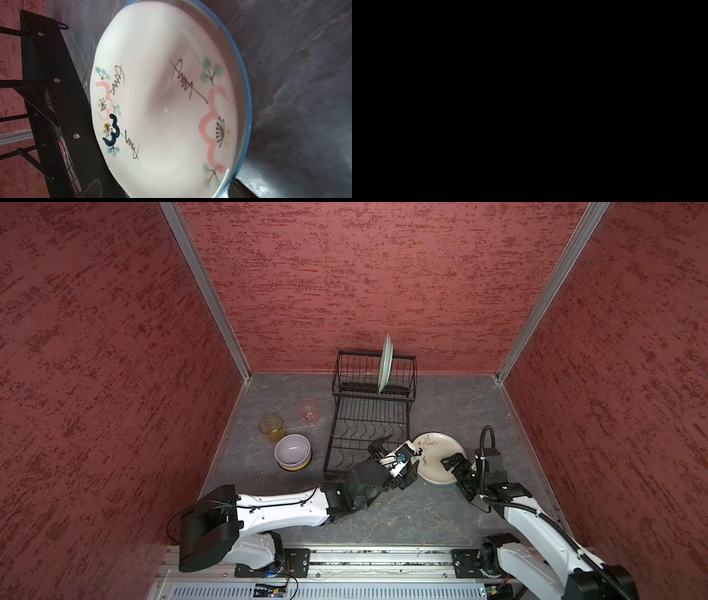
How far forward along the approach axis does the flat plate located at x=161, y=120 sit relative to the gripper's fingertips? 2.3 in
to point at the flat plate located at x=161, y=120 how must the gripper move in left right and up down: left by 0.0 in, up by 0.7 in
